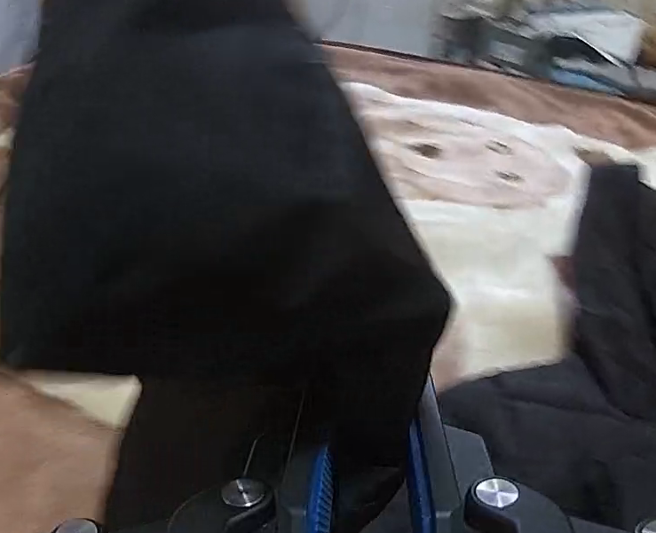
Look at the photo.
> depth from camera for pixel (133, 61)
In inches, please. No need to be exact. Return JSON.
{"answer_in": 3}
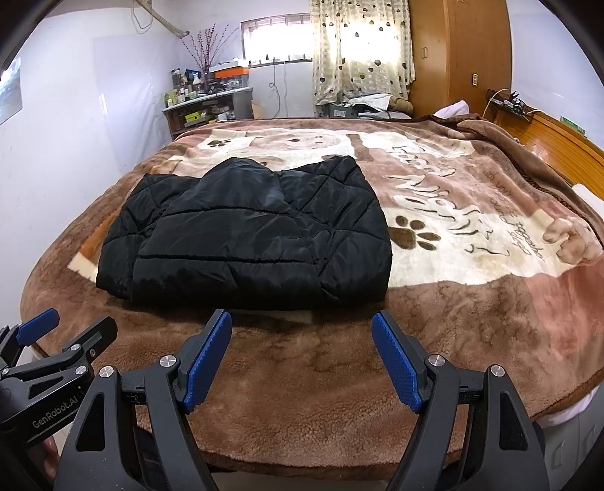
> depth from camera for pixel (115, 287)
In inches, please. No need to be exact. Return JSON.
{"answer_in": 12}
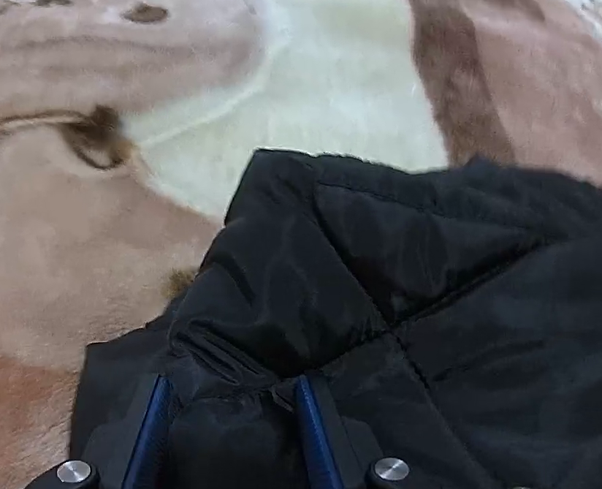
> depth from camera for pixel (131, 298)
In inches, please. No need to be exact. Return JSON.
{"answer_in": 7}
